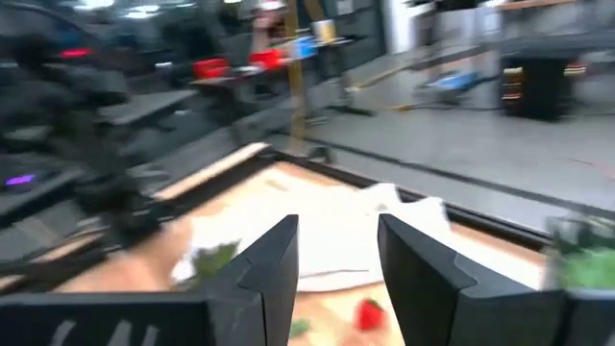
Q1. What's the lateral misalignment of the strawberry seen at x=370, y=312 relative to the jaws (centimetres)?
A1. right: 5.4 centimeters

Q2. Identify whether the end effector should move up or down in the wrist image to point at the strawberry seen at x=370, y=312.
A2. down

Q3. What's the z-distance of the strawberry seen at x=370, y=312 from the camera (centimetres)?
A3. around 35.9 centimeters

